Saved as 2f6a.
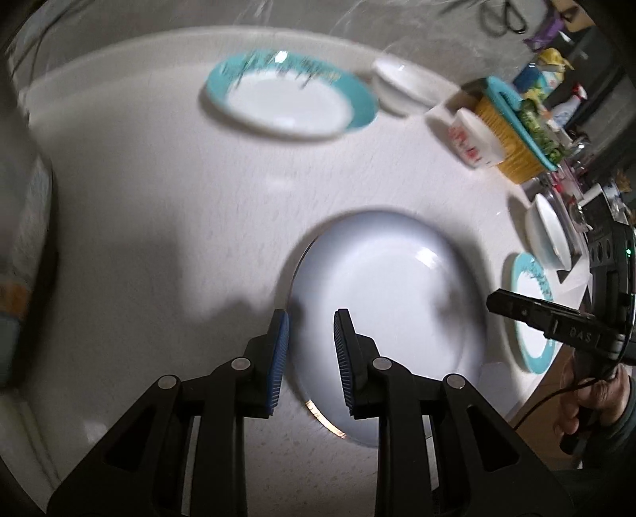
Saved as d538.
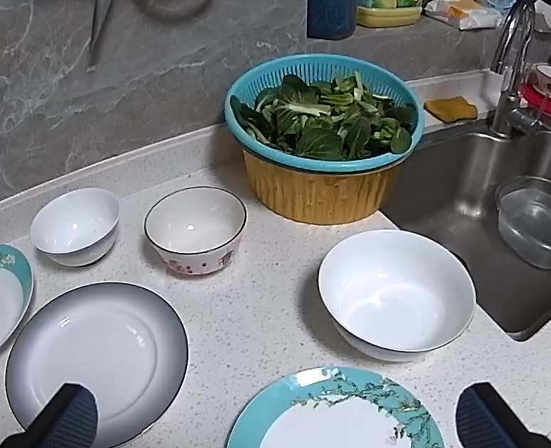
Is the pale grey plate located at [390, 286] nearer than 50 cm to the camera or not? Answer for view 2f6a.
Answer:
yes
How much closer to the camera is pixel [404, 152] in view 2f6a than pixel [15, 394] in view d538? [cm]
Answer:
7.3 cm
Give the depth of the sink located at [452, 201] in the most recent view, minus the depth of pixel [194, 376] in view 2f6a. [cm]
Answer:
82.0 cm
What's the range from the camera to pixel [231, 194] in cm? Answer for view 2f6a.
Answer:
21.7 cm
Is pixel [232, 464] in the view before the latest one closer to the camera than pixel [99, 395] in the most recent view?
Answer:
yes
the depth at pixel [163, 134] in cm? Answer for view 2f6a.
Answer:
22.0 cm
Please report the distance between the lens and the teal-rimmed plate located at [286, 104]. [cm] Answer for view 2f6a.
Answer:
28.7 cm
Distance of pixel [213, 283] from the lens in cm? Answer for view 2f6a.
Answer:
18.7 cm
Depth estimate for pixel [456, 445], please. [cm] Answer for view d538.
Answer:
37.0 cm
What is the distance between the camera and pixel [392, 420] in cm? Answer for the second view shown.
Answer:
38.5 cm
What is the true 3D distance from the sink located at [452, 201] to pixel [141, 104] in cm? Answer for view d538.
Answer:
72.5 cm
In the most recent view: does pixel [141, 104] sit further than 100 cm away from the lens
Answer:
no
